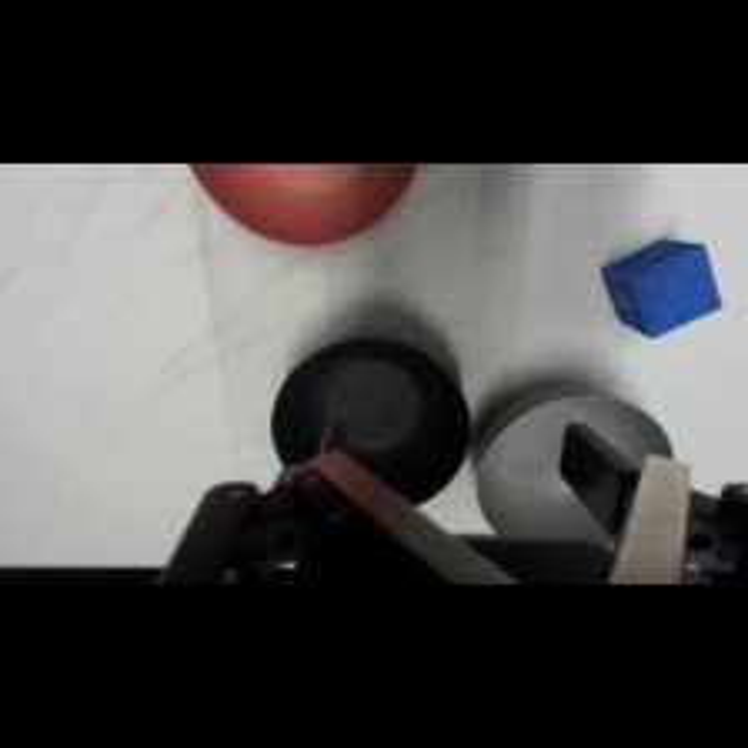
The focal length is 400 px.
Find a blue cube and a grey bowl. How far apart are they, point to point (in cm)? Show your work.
Blue cube: pixel (662, 285), depth ≈ 30.7 cm
Grey bowl: pixel (542, 449), depth ≈ 41.4 cm
Gap across the image ≈ 15.1 cm
Depth gap = 41.4 - 30.7 = 10.7 cm
Distance = √(gap across the image² + depth gap²) = √(15.1² + 10.7²) = 18.5 cm
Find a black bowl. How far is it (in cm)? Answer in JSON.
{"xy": [368, 419], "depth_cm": 41.0}
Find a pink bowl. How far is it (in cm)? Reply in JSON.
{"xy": [302, 198], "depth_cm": 33.4}
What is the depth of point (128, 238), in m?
0.358
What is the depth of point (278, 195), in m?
0.331
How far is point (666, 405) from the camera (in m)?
0.398
